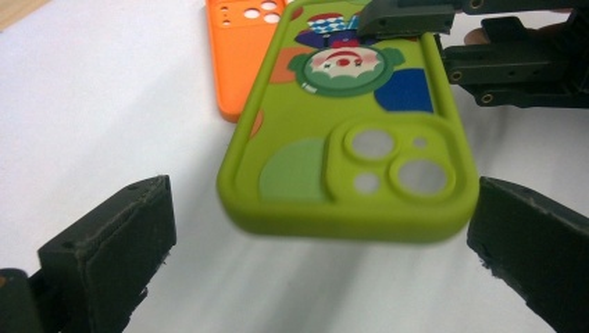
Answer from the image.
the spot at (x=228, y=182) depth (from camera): 0.096 metres
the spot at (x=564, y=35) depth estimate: 0.142 metres
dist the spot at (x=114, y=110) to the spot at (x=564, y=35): 0.280 metres
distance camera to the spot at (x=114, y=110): 0.229 metres
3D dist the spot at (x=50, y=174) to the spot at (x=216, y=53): 0.152 metres
